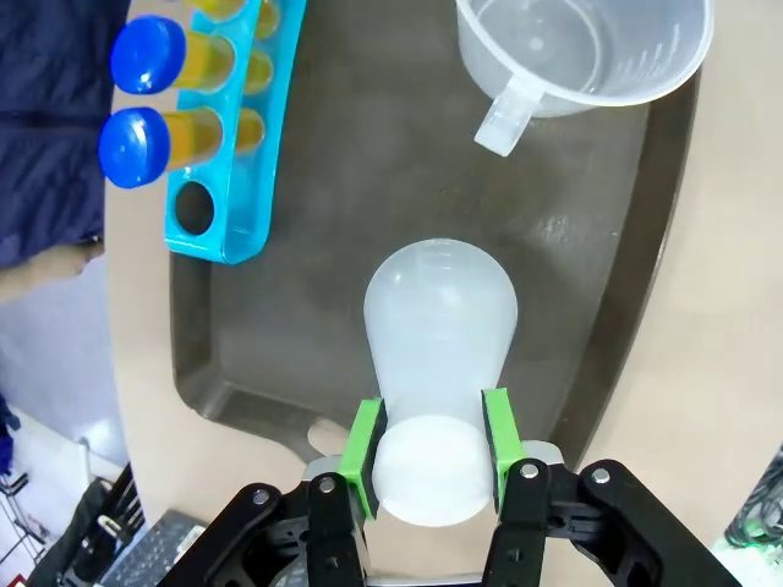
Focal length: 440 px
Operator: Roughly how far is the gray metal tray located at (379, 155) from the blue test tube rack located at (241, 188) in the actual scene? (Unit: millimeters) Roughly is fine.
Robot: 80 mm
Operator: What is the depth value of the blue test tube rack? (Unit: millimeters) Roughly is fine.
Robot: 225 mm
